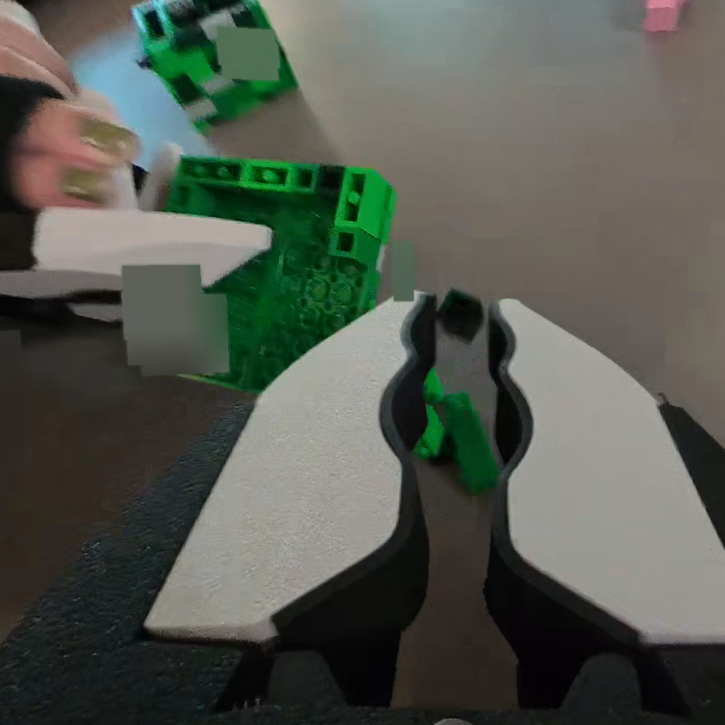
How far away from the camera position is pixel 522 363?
10.0 centimetres

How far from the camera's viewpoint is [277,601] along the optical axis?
0.224 feet

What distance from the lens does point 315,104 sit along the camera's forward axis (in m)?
0.337

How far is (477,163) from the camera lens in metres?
0.264

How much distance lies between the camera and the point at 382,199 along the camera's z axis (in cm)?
16.0

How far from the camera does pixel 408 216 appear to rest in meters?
0.260

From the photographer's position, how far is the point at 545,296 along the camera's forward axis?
0.691 ft

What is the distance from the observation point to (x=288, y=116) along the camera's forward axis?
1.117ft

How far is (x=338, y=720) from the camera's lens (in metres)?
0.053
